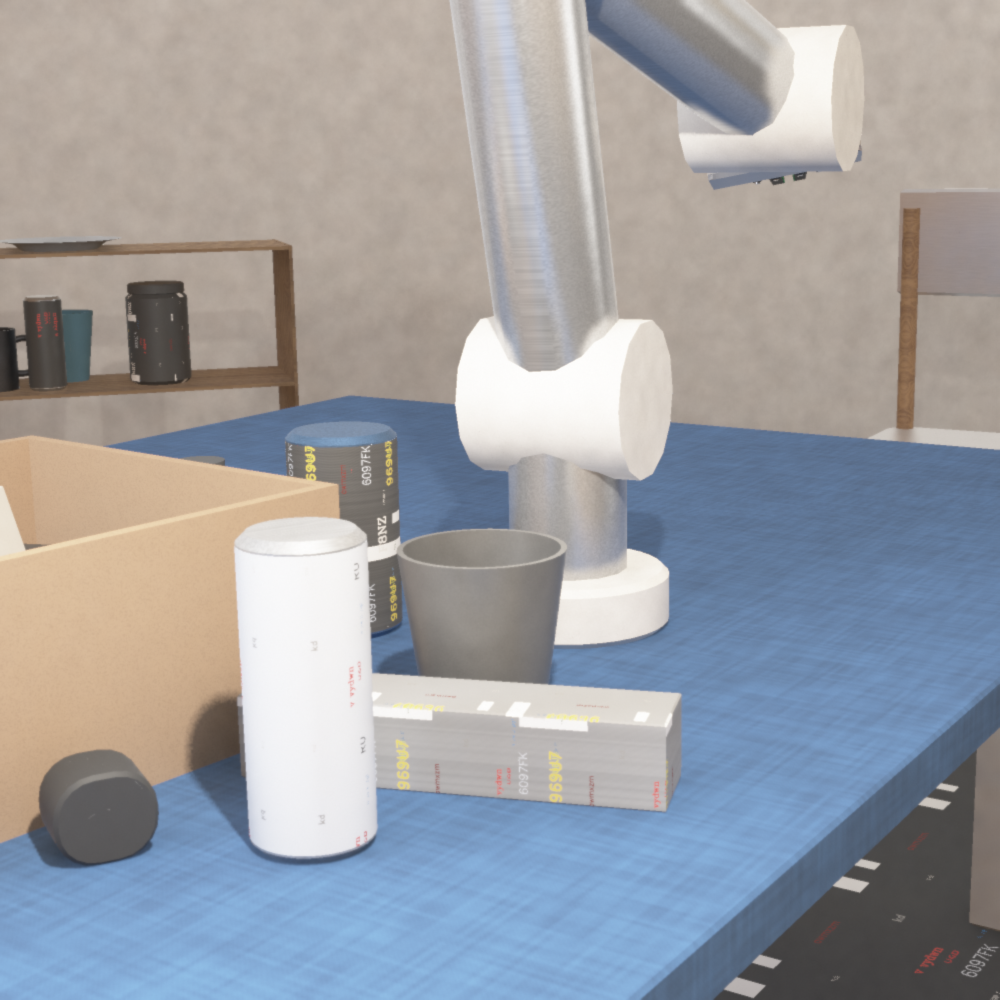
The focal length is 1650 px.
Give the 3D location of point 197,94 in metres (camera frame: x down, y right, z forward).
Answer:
(-0.898, -0.670, 3.651)

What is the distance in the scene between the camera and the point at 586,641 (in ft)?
3.10

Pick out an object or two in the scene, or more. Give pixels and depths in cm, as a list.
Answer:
- can (307, 687): 65.0 cm
- charger (98, 807): 66.5 cm

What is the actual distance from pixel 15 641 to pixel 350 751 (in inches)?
5.93

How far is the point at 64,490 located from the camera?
0.96 metres

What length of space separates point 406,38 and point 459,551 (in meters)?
3.09

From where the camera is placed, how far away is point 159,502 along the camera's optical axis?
0.91 m

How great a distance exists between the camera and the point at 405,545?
820 millimetres

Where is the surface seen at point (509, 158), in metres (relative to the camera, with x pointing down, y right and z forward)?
(-0.183, 0.005, 0.882)

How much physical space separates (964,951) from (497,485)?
0.91m

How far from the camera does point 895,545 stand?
1182 millimetres

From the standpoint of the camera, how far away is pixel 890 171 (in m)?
4.10

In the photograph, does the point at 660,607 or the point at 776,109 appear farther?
the point at 776,109

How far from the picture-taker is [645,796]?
71.4 cm

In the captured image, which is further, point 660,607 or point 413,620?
point 660,607

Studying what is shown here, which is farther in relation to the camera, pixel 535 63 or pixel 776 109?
pixel 776 109

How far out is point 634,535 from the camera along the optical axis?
122.8 cm

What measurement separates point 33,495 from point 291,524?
36.7cm
